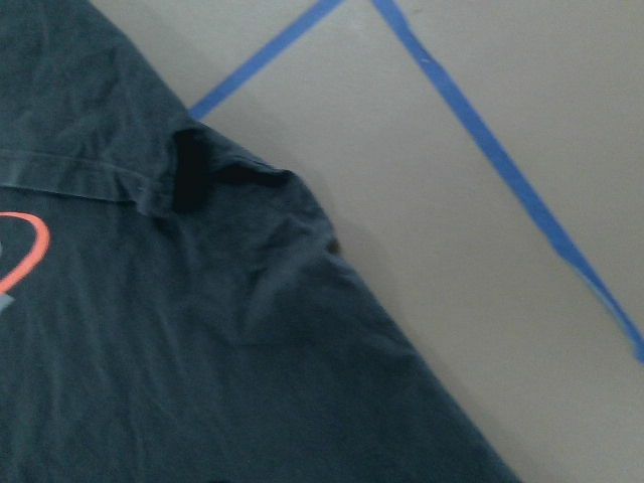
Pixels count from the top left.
[request] How much distance separates the camera from point 326,381?
[reply] The camera is 269 millimeters from point 326,381.
[request] How much distance separates the camera from point 251,335?
[reply] The camera is 278 millimeters from point 251,335.
[request] How much distance separates the camera from point 333,340?
[reply] The camera is 266 millimeters from point 333,340.
